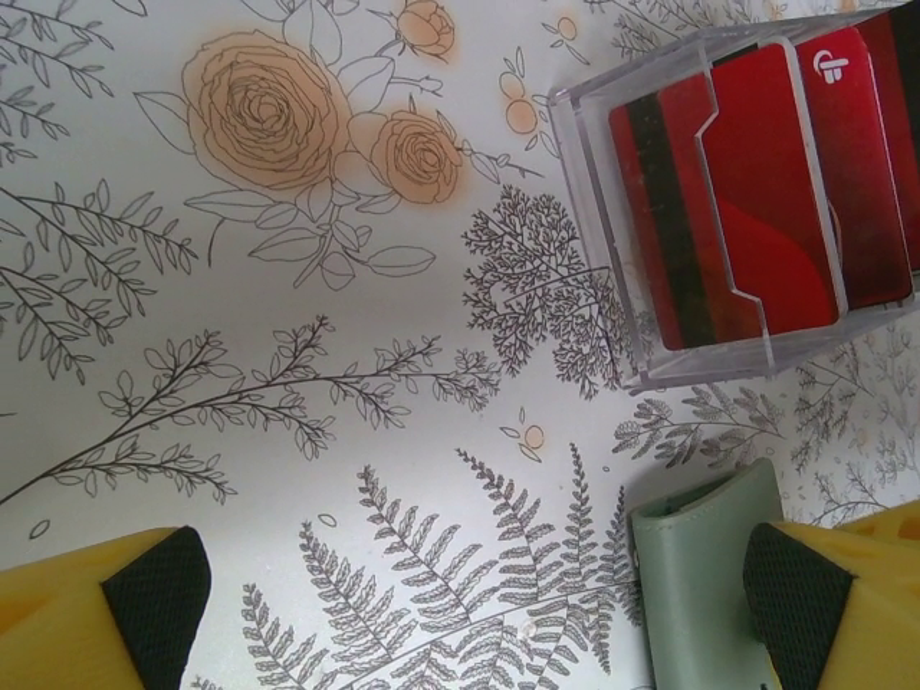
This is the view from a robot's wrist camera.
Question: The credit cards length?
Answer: 83 mm

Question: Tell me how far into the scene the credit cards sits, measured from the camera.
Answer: 171 mm

